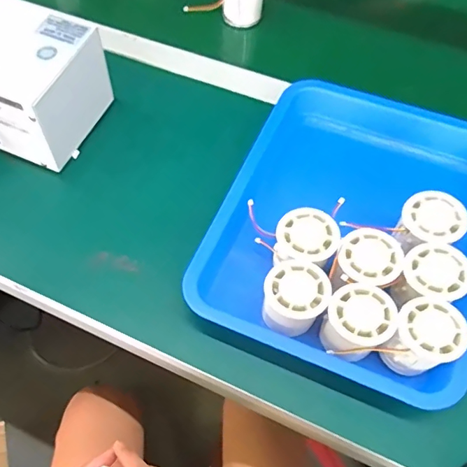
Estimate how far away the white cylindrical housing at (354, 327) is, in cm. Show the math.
Endpoints: (321, 324), (397, 324)
Real size ≈ 7.0 cm
Size in the image = 397 - 321 = 76 px
Focal length ≈ 480 px
Depth = focal length × real size / size in the image = 480 × 7.0 / 76 = 44.2 cm
